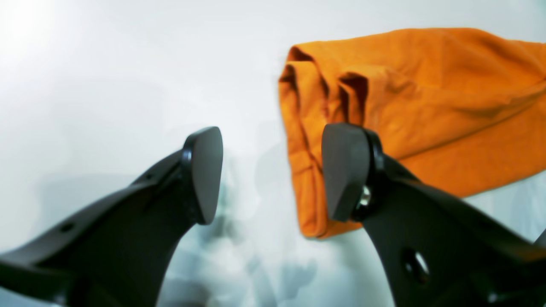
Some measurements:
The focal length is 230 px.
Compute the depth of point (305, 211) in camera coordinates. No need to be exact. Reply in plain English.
The camera is separated from point (305, 211) by 17 cm.
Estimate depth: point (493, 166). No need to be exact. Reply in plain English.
Seen from the camera, point (493, 166) lies at a depth of 23 cm.
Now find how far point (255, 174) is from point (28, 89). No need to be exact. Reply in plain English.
The direct distance between point (28, 89) and point (255, 174) works out to 13 cm.
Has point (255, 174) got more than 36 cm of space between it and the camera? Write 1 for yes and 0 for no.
0
